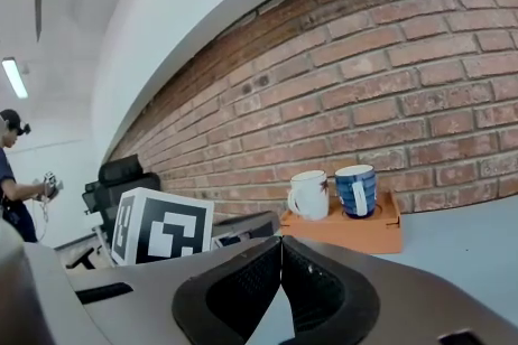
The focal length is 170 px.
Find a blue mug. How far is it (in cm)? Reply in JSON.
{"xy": [354, 182], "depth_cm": 27.4}
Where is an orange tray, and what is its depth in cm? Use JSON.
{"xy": [375, 235], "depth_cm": 26.2}
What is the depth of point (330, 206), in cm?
38.2
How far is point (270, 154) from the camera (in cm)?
52.5
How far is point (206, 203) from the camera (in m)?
0.137
